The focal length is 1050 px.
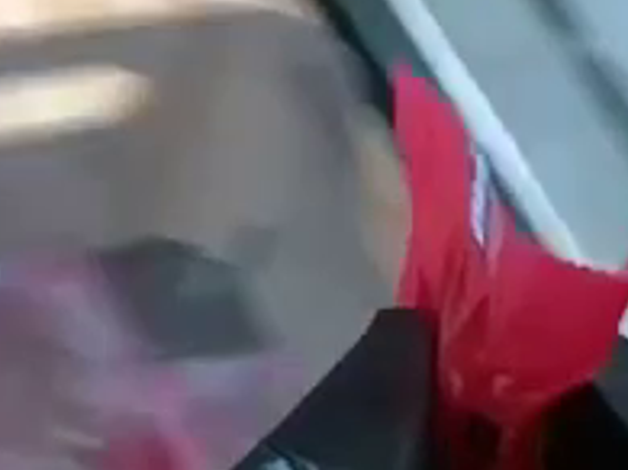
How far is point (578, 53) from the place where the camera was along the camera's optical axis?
1.737 metres

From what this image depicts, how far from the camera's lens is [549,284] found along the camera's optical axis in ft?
0.306

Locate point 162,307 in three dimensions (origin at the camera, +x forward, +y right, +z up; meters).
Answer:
(0.271, -0.037, -0.018)

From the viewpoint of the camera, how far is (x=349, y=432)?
0.251 ft

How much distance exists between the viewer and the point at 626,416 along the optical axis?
0.260 ft

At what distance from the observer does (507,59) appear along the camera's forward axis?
1675mm

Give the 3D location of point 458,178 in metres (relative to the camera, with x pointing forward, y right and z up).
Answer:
(0.100, 0.014, 0.005)

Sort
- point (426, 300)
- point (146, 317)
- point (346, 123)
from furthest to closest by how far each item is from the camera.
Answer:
1. point (146, 317)
2. point (346, 123)
3. point (426, 300)

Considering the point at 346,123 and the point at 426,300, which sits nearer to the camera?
the point at 426,300

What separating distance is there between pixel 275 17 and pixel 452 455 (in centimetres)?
14.7

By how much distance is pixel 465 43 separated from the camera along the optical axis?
1662 mm

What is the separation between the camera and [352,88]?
22.9cm

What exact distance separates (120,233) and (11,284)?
1.35 inches

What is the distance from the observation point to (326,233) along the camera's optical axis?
26.1 centimetres

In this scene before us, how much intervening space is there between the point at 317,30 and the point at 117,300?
0.087 metres

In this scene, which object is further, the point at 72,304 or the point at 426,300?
the point at 72,304

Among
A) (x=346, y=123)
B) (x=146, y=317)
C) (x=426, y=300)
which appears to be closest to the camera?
(x=426, y=300)

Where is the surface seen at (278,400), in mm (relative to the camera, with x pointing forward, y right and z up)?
(269, -8, -42)

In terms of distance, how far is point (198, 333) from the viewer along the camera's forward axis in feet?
0.890

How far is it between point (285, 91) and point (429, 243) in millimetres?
141

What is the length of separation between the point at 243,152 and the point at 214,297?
4.4 cm

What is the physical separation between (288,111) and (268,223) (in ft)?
0.131
